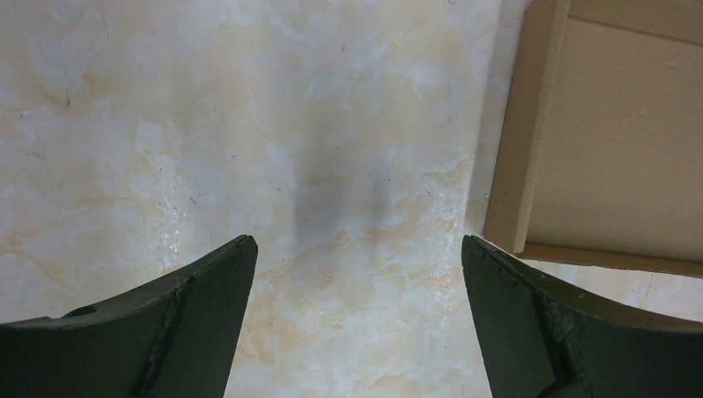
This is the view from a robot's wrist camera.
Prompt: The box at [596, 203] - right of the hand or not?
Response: Yes

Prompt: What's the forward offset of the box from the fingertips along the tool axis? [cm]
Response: Depth-wise, along the approach, the box lies in front of the fingers by 5.5cm.

